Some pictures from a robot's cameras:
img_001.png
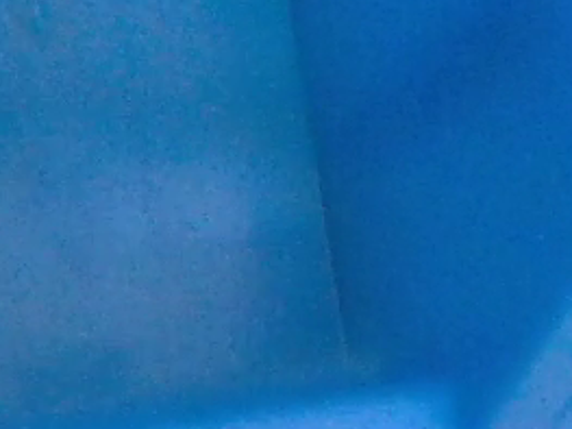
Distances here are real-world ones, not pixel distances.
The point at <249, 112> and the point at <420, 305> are 0.072 m apart.
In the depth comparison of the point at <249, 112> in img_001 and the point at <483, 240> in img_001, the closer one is the point at <483, 240> in img_001.
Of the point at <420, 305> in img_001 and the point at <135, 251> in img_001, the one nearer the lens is the point at <420, 305> in img_001.
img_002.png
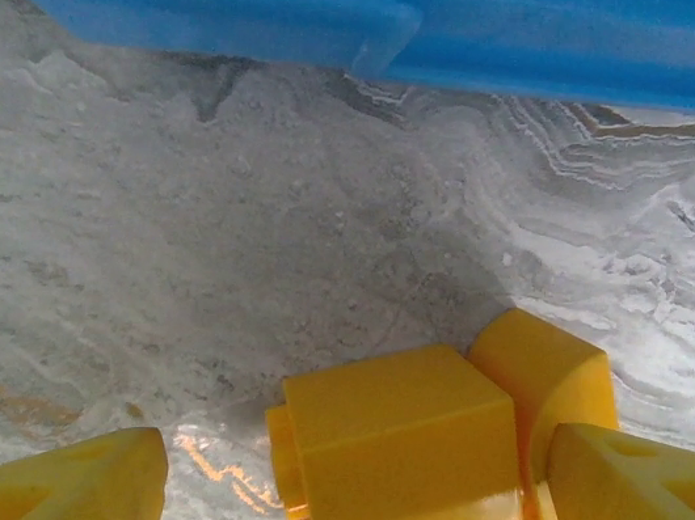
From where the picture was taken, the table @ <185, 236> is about 0.104 m away.
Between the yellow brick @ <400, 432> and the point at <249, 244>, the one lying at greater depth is the point at <249, 244>.
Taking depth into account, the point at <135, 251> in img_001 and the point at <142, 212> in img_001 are 0.010 m apart.
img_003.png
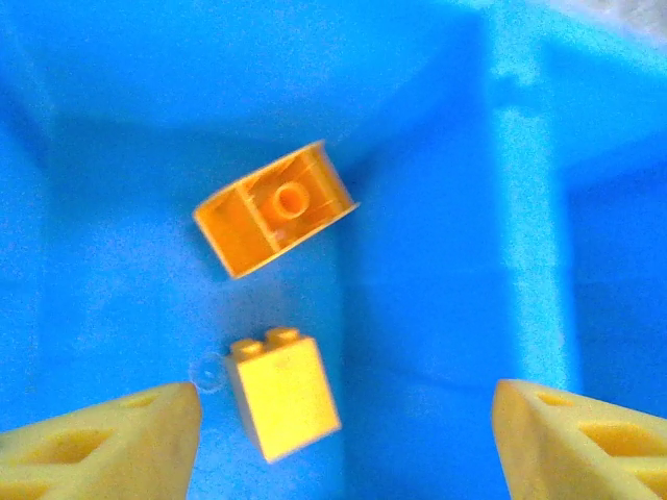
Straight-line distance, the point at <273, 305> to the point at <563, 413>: 0.140 m.
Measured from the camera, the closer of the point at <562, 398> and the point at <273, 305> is the point at <562, 398>.
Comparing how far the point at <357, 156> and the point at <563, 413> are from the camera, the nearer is the point at <563, 413>.
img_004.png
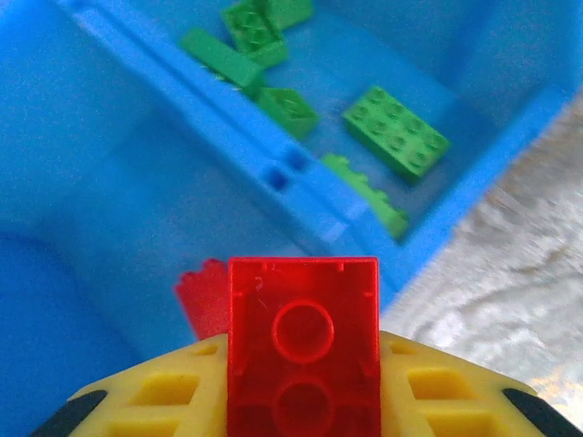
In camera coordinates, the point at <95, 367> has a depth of 0.195 m.
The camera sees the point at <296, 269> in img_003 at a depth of 0.200 m.
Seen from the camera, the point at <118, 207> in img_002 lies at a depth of 0.101 m.
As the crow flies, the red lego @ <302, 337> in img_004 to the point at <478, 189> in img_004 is 0.147 m.
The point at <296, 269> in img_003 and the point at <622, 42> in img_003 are 0.162 m apart.
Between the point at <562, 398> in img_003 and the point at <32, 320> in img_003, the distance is 0.176 m.
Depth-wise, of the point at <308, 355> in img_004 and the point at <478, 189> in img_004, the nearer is the point at <308, 355> in img_004.
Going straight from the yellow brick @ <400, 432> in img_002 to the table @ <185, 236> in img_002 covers 0.057 m.
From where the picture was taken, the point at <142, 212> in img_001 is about 0.202 m away.
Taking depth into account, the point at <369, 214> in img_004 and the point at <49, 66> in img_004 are 0.200 m apart.
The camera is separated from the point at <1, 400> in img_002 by 0.102 m.
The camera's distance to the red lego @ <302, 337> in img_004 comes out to 0.074 m.
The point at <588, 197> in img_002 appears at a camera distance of 0.121 m.
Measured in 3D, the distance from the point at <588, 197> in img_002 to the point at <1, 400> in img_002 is 0.135 m.
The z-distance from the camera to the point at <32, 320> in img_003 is 0.153 m.
